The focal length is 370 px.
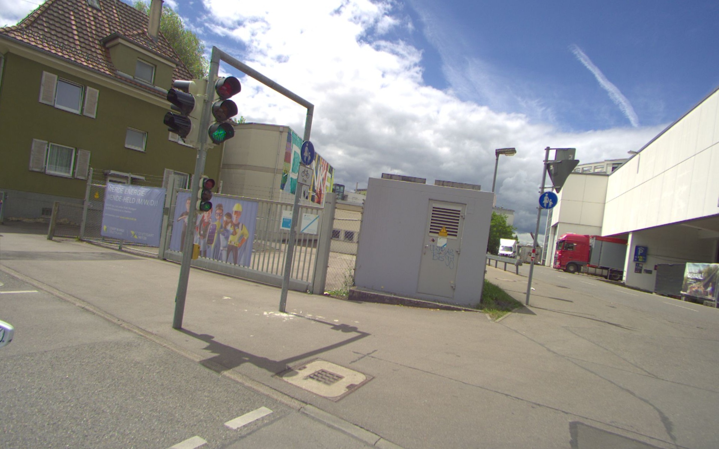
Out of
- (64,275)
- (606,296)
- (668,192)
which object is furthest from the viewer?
(668,192)

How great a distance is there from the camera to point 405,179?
30.4 ft

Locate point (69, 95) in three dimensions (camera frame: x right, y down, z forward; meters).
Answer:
(-15.44, -7.07, 19.58)

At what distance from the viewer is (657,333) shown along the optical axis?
24.7 ft

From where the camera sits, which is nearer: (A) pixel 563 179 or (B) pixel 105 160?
(A) pixel 563 179

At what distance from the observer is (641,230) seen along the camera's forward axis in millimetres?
30203

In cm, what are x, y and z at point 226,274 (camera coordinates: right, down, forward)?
(-361, 103, 992)

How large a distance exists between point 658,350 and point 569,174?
151 inches

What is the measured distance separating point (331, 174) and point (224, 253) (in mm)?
45282

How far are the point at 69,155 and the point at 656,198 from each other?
36.3 meters

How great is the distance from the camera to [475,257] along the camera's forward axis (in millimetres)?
8655

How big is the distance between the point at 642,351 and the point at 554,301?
4.16m

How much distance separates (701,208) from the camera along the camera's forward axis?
20251mm

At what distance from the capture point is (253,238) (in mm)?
9588

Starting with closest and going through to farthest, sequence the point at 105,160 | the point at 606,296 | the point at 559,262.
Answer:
the point at 606,296, the point at 105,160, the point at 559,262

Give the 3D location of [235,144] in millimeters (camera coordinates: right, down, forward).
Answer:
(-12519, -8584, 36779)

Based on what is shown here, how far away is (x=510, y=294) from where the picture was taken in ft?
33.4

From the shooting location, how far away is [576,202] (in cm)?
4352

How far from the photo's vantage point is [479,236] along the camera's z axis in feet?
28.4

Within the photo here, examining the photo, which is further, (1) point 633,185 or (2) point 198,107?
(1) point 633,185

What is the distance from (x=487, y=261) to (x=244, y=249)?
6085 millimetres

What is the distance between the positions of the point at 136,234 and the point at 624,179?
4151 centimetres
